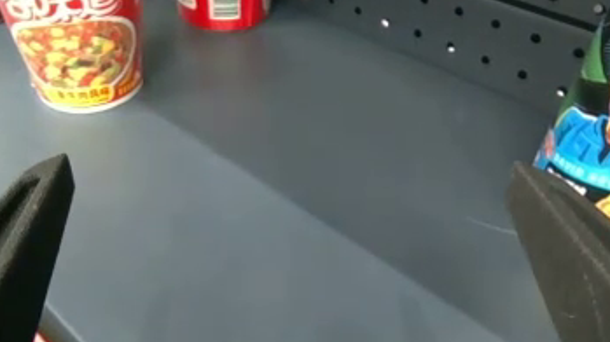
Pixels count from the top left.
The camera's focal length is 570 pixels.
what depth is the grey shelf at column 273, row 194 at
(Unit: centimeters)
~28.6 cm
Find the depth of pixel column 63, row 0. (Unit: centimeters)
~28.0 cm
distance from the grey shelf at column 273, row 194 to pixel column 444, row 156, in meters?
~0.095 m
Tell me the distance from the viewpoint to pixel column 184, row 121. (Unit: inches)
~12.8 in
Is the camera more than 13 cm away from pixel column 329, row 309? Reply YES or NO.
YES
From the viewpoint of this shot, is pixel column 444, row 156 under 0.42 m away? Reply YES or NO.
YES
